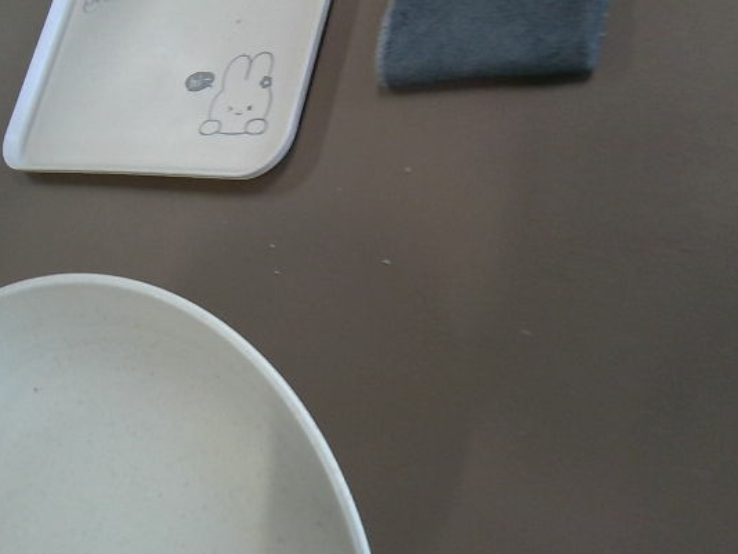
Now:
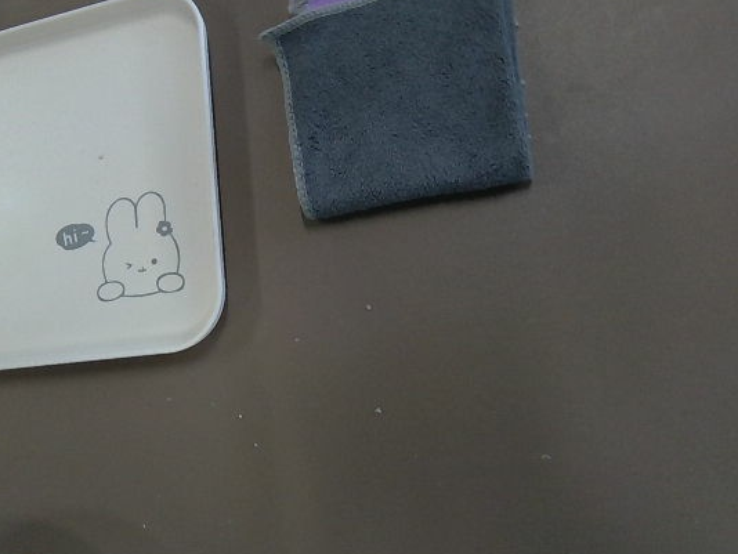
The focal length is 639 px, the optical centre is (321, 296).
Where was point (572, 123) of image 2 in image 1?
[648, 25]
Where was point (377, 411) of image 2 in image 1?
[384, 260]
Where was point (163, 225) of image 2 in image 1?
[266, 80]
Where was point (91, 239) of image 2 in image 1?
[210, 85]
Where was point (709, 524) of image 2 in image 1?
[665, 430]
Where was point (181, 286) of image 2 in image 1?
[263, 130]
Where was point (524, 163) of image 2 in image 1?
[585, 50]
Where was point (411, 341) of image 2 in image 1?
[433, 204]
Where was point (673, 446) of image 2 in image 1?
[651, 345]
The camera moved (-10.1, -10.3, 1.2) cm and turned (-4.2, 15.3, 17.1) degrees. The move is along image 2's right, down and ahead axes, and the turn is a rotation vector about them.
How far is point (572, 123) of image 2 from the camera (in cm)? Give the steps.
Match in image 1: (648, 25)
Lens distortion: small
Corrected for the turn = (648, 25) rotated by (4.2, -15.3, -17.1) degrees = (371, -65)
Parallax in x = 371 − 572 = -201 px
Pixels from centre = 371 − 321 = 50 px
Depth = (focal length × move right − pixels from centre × move ahead) / parallax = (639 × (-10.1) − 50 × 1.2) / (-201) = (-6453.9 − 60) / (-201) = -6513.9 / (-201) = 32.4 cm
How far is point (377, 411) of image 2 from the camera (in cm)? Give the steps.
Match in image 1: (384, 260)
Lens distortion: small
Corrected for the turn = (384, 260) rotated by (4.2, -15.3, -17.1) degrees = (194, 221)
Parallax in y = 221 − 411 = -190 px
Pixels from centre = 221 − 296 = -75 px
Depth = (focal length × move down − pixels from centre × move ahead) / parallax = (639 × (-10.3) − (-75) × 1.2) / (-190) = (-6581.7 − (-90)) / (-190) = -6491.7 / (-190) = 34.2 cm
